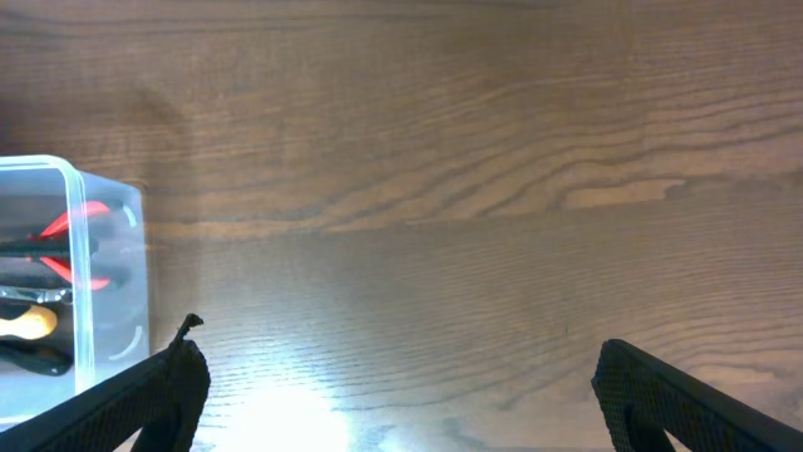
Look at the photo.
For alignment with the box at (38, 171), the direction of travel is left.
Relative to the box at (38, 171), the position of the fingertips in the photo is lower.
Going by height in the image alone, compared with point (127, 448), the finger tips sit higher.
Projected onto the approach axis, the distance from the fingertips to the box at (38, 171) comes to 0.195 m.
